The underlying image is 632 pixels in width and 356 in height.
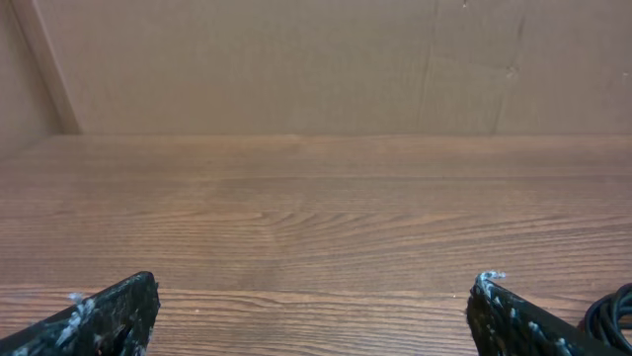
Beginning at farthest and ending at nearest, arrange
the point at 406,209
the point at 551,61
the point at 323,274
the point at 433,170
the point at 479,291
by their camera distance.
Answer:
1. the point at 551,61
2. the point at 433,170
3. the point at 406,209
4. the point at 323,274
5. the point at 479,291

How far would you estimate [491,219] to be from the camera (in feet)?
1.279

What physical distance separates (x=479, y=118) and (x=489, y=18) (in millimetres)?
171

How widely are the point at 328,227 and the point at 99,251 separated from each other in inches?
10.09

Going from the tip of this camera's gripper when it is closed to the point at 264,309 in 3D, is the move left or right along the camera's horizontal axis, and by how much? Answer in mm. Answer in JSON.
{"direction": "left", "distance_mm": 46}

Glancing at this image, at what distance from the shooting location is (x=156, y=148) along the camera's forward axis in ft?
1.905

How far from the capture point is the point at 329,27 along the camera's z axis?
52.8 cm

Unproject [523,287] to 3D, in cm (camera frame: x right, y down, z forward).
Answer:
(19.5, 10.2, 30.0)

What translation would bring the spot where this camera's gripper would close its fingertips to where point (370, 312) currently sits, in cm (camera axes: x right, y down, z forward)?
(4.8, 8.3, 18.4)

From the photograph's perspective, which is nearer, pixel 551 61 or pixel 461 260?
pixel 461 260

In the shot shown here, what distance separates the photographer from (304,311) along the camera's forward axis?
0.281 m

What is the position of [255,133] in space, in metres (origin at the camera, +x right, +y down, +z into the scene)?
(-0.122, -0.088, 0.631)

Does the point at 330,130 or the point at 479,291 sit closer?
the point at 479,291

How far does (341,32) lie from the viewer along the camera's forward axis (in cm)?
53.1

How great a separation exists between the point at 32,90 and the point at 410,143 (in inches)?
28.03

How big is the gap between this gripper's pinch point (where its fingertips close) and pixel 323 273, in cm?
23.2

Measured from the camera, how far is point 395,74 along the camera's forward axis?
56.3 centimetres

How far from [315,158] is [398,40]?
242mm

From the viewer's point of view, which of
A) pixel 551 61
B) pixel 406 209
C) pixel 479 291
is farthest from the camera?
pixel 551 61

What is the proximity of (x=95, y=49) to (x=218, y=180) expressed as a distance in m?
0.347

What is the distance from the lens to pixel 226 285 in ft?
1.009

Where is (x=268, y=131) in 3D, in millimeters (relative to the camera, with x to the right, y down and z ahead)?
(-96, -93, 627)

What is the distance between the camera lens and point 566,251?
0.339 metres

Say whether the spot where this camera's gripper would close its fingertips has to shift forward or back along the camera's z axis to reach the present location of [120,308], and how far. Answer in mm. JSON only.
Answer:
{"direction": "back", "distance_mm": 18}

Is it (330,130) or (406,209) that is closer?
(406,209)

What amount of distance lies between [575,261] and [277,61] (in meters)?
0.500

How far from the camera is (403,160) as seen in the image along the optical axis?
526mm
